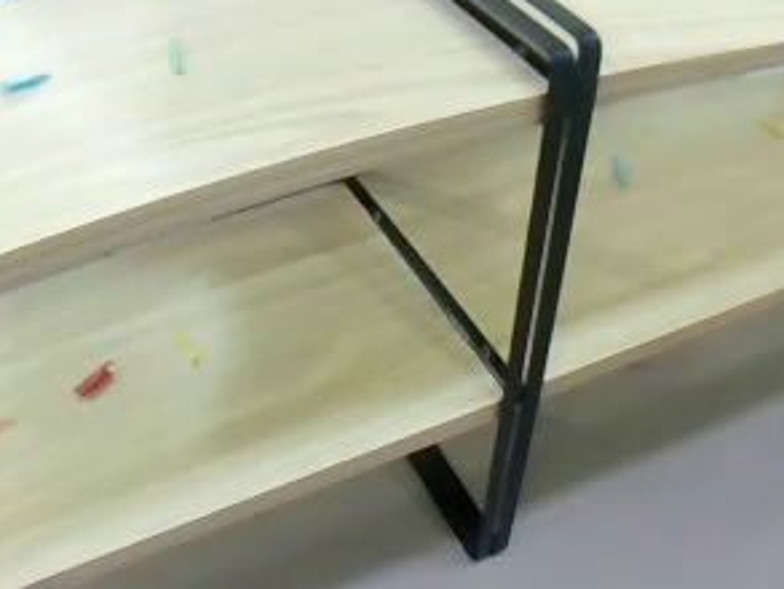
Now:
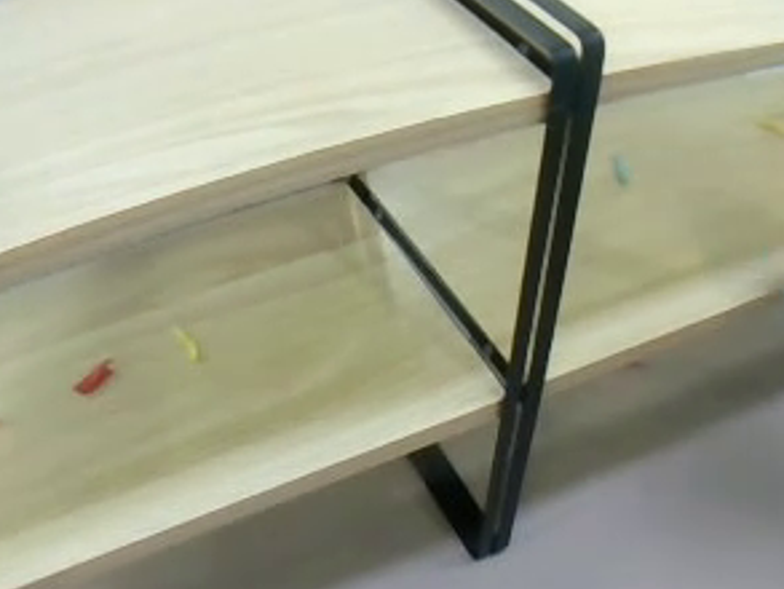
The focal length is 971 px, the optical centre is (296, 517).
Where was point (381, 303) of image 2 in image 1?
[380, 305]
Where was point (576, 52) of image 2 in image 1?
[573, 53]
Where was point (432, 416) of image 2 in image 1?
[432, 417]
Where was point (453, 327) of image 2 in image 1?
[452, 329]
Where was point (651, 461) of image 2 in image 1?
[651, 462]
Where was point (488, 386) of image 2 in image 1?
[487, 388]
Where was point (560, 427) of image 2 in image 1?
[560, 428]
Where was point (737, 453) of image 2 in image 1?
[736, 454]
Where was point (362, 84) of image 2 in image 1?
[361, 86]
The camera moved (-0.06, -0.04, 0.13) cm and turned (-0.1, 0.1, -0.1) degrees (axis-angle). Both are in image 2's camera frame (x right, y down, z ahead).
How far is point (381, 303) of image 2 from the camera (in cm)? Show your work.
Same point in image 1: (380, 305)
Lens distortion: small
Without the rotation = (380, 305) rotated by (0.1, -0.1, 0.1) degrees = (379, 303)
Disparity in x = 379 − 381 = -2 px, too small to triangulate
Estimated depth ≈ 52.3 cm
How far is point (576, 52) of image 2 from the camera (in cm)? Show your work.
Same point in image 1: (573, 53)
Lens distortion: too large to triangulate
Estimated depth ≈ 31.8 cm
